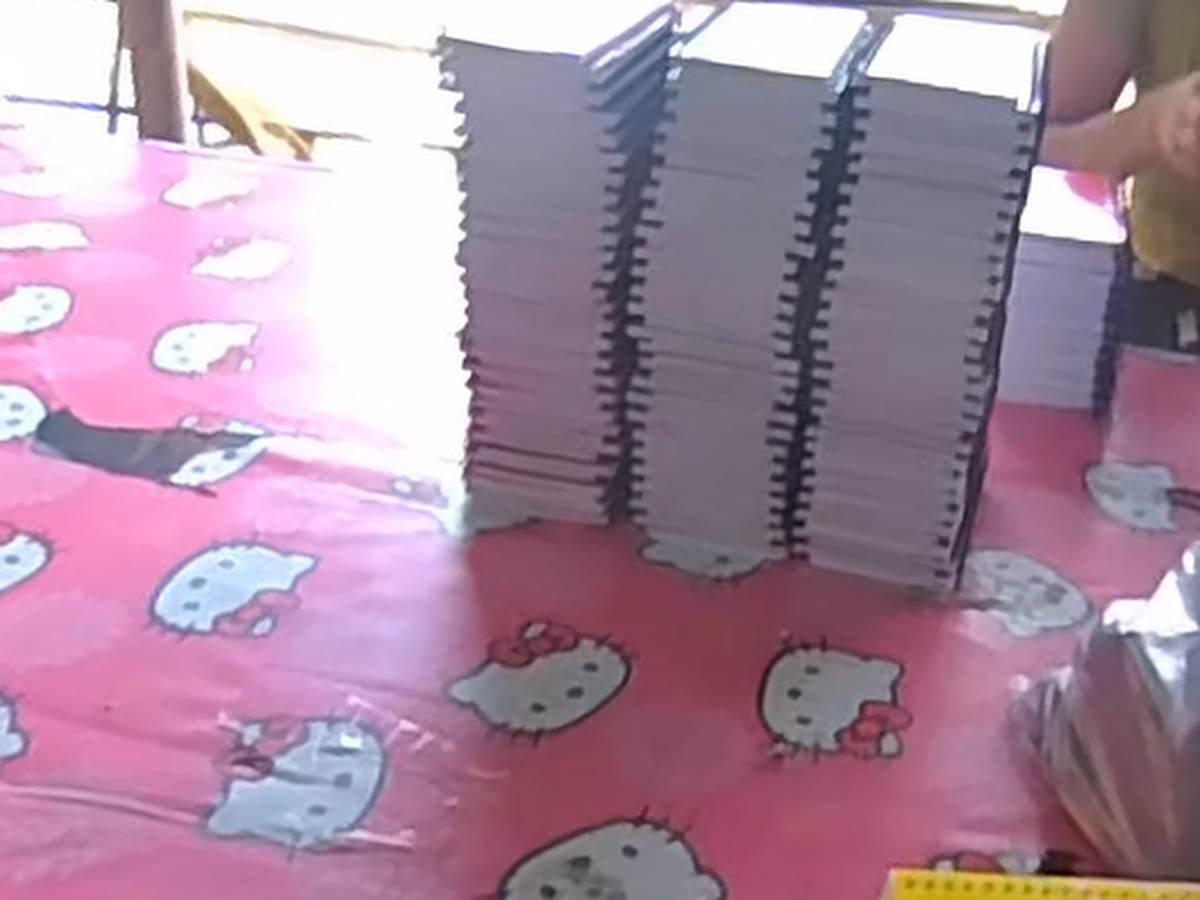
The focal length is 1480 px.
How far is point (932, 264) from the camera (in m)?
0.78
